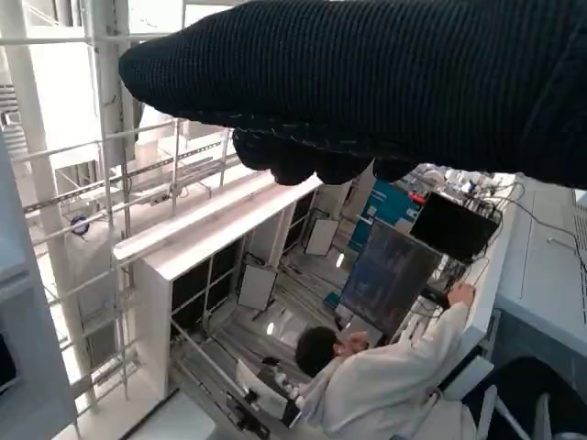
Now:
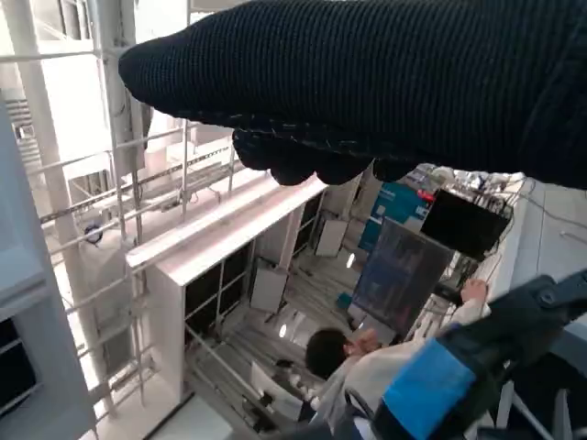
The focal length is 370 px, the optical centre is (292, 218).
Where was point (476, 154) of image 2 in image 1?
on the gripper
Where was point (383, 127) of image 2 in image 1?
on the gripper
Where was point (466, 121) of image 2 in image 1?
on the gripper
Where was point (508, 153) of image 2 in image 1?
on the gripper
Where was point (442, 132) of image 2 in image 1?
on the gripper
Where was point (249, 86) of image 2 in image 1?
on the gripper
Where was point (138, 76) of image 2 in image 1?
on the gripper
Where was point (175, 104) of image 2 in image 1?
on the gripper
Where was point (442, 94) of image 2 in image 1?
on the gripper
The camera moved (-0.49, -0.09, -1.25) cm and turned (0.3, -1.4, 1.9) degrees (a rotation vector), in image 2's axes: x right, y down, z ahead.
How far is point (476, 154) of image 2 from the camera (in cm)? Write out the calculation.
In image 1: it moves with the camera, so can't triangulate
Estimated depth ≈ 5.8 cm
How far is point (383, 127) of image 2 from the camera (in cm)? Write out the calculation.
In image 1: it moves with the camera, so can't triangulate
Estimated depth ≈ 6.3 cm
